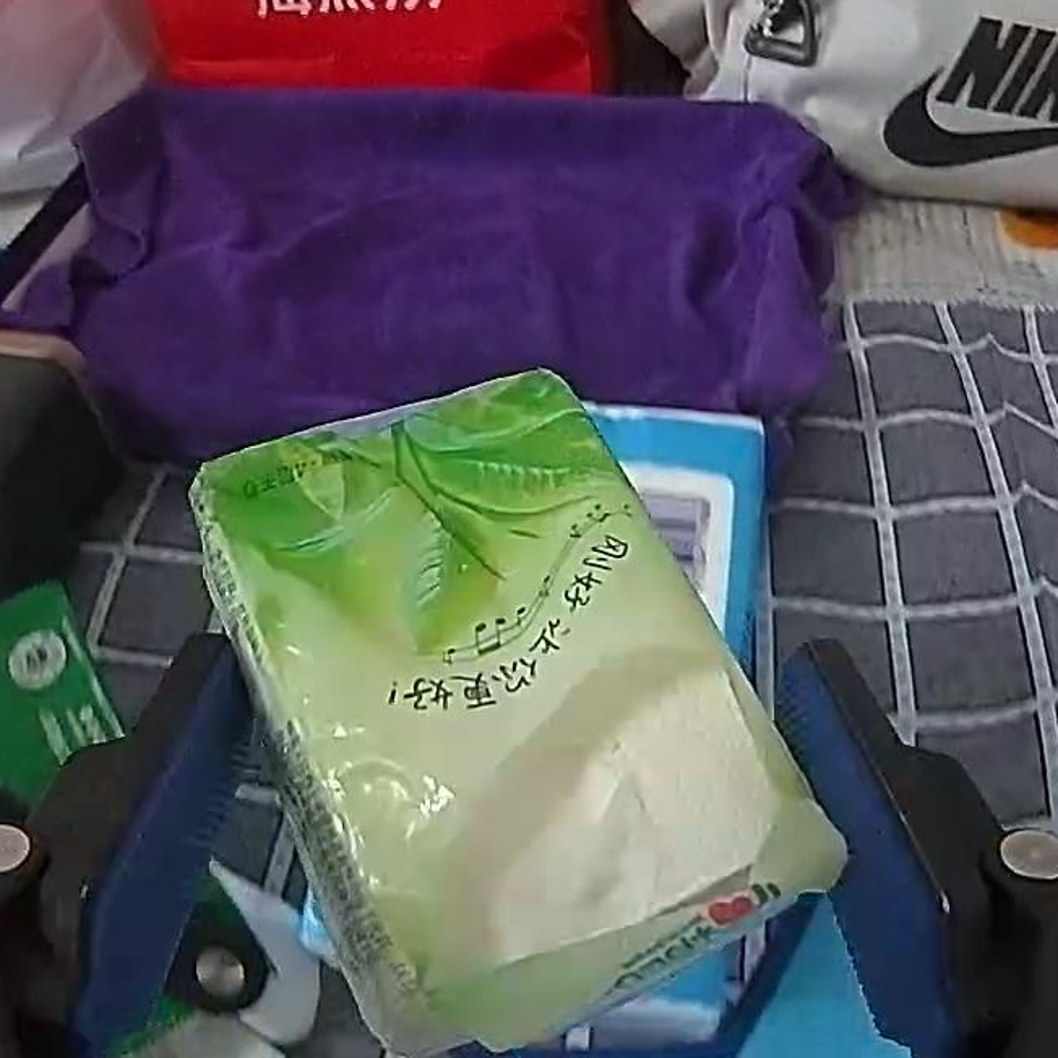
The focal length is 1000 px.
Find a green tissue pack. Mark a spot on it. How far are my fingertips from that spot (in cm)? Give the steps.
Where the fingertips would meet: pixel (524, 672), depth: about 12.9 cm
Green tissue pack: pixel (544, 791), depth: about 9.5 cm
Ahead = object depth - fingertip depth = 9.5 - 12.9 = -3.4 cm
Right of the fingertips: about 0.2 cm
Down from the fingertips: about 0.3 cm
Total distance = sqrt(ahead^2 + right^2 + down^2) = sqrt((-3.4)^2 + 0.2^2 + 0.3^2) = 3.4 cm
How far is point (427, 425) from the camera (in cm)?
12.3
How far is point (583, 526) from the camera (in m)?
0.113
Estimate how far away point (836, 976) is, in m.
0.210
